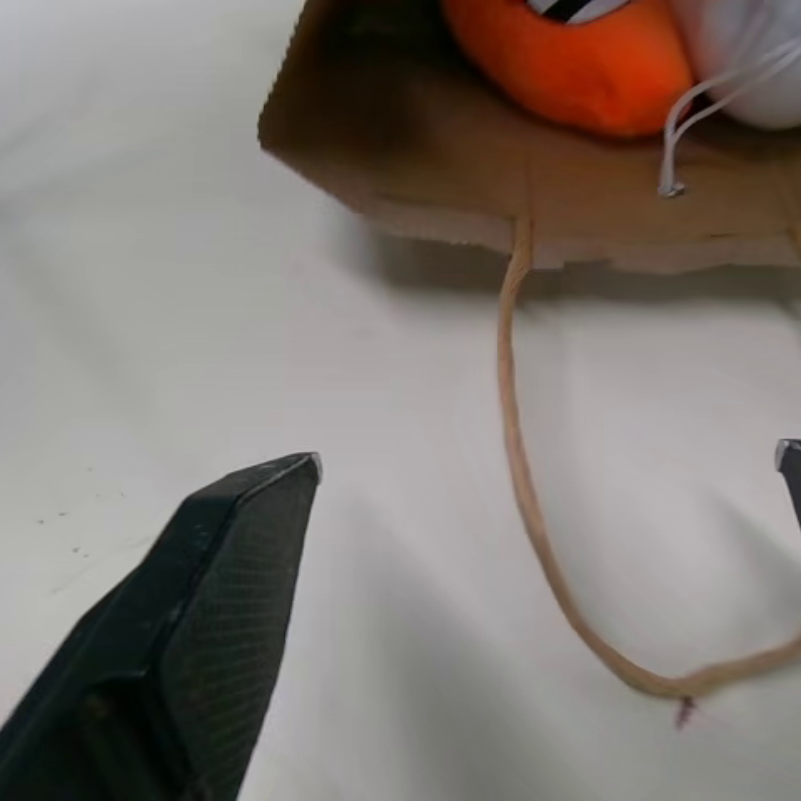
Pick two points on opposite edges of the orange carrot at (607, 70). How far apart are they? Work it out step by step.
Real span ≈ 6.2 cm
Endpoints: (479, 70), (693, 70)
Span in the image = 693 − 479 = 214 px
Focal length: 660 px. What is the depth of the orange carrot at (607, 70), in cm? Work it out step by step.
Distance = focal length × real span / span in the image = 660 × 6.2 / 214 = 19.1 cm
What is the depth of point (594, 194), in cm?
18.0
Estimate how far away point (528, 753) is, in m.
0.121
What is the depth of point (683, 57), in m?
0.183
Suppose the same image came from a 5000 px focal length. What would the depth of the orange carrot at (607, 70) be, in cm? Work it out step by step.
Distance = focal length × real span / span in the image = 5000 × 6.2 / 214 = 144.9 cm
